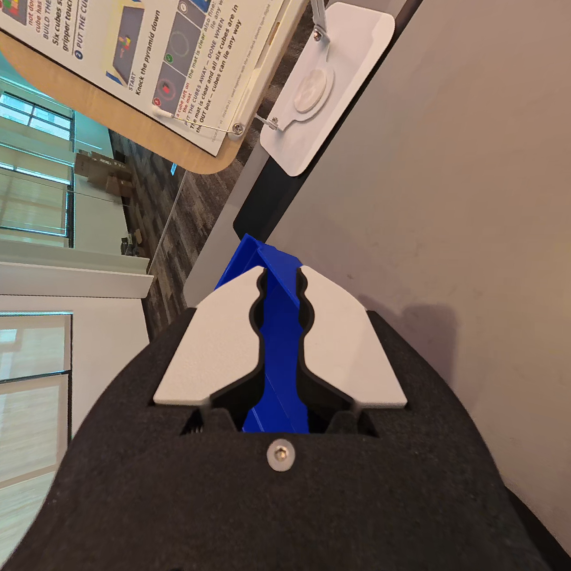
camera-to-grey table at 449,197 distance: 25.1 centimeters.
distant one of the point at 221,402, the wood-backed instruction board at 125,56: The wood-backed instruction board at 125,56.
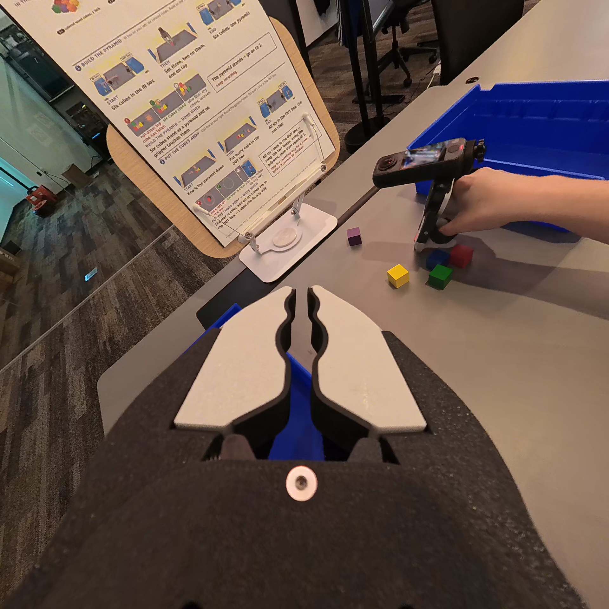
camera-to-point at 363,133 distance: 205.0 centimeters.
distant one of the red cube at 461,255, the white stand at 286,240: The white stand.
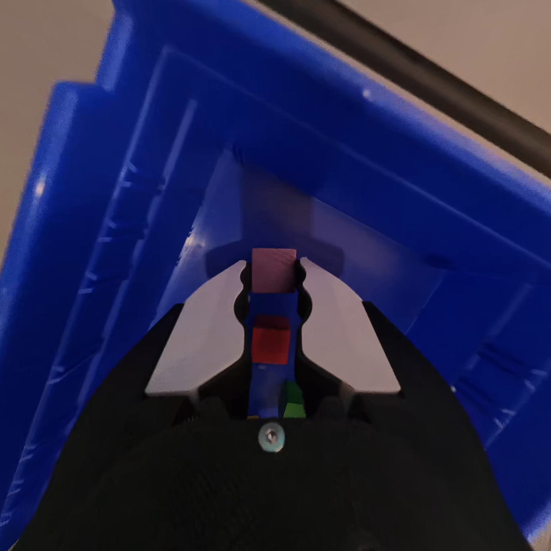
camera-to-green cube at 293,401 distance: 16.7 centimeters.
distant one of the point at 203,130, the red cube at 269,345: The red cube at 269,345.
